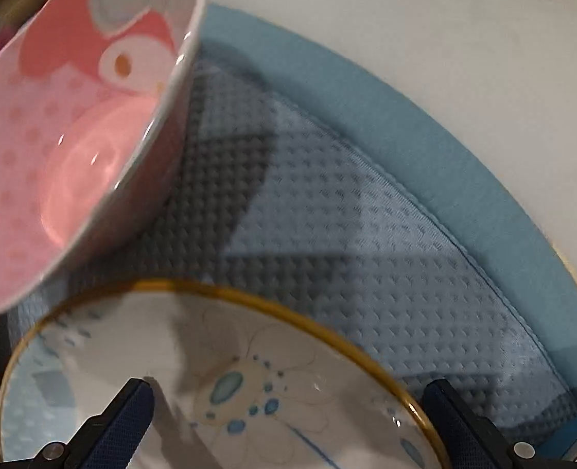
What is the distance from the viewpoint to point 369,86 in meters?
0.124

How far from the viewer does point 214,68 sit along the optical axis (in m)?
0.136

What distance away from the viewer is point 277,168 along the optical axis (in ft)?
0.395

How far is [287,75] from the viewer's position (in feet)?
0.426

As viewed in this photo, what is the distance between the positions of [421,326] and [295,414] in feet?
0.177

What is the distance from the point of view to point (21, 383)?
4.05 inches

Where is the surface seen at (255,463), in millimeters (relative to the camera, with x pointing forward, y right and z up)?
(87, -11, -76)

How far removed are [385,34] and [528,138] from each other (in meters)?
0.094

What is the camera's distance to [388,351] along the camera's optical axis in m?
0.102

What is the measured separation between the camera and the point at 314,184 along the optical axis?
0.118m

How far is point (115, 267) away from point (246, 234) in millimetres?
58

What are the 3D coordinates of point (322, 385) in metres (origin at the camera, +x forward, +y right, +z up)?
(0.090, 0.011, -0.046)

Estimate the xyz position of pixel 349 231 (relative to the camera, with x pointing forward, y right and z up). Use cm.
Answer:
(11.3, 2.2, 0.1)

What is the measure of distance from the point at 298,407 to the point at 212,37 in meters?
0.173

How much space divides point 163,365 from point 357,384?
0.068m

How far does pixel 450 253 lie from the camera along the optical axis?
0.354 feet

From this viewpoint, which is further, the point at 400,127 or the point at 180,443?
the point at 400,127

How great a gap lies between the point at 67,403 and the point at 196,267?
8.9cm

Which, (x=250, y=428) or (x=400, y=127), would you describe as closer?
(x=250, y=428)

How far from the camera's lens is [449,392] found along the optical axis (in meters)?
0.084
